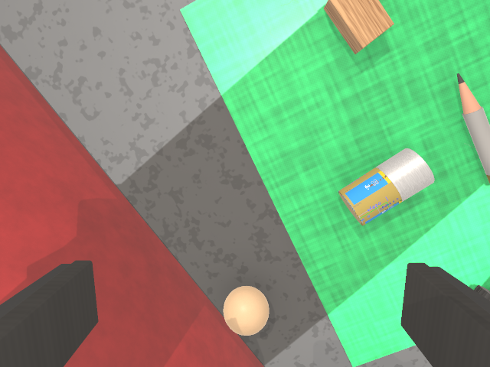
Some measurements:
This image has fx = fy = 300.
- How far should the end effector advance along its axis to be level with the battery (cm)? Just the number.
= 12.7
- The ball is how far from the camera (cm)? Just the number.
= 23.9
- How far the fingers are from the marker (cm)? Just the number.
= 23.2
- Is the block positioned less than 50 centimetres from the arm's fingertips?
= yep
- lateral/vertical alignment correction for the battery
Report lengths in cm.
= right by 10.1, up by 1.0
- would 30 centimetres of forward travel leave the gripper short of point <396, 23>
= nope
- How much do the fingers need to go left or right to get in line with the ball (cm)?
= left by 0.2
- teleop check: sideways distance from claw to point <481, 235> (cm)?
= right by 19.8
